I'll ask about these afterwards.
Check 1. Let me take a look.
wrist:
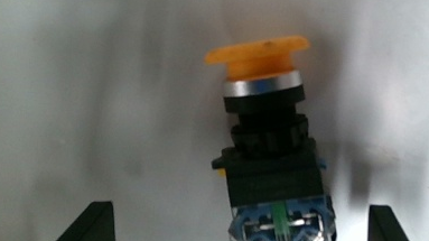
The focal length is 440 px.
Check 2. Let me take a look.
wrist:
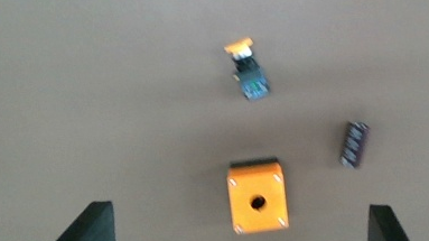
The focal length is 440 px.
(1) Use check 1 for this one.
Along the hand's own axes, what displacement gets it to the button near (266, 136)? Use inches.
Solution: right by 0.3 in / up by 1.4 in / back by 0.5 in
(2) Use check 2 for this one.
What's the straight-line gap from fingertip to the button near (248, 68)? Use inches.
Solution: about 17.2 in
